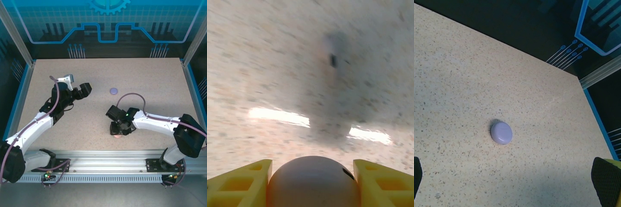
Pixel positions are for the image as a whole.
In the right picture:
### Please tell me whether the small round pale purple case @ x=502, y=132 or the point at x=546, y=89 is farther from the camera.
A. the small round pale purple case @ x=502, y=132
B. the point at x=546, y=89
B

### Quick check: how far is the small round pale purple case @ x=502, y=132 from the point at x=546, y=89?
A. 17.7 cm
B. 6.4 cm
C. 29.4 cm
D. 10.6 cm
C

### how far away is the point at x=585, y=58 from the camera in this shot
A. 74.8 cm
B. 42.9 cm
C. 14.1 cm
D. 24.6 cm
A

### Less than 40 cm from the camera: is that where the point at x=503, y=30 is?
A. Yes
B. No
B

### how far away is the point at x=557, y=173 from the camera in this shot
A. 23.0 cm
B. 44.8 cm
B

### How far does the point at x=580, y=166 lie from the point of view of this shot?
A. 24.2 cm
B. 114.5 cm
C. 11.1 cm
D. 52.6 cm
D

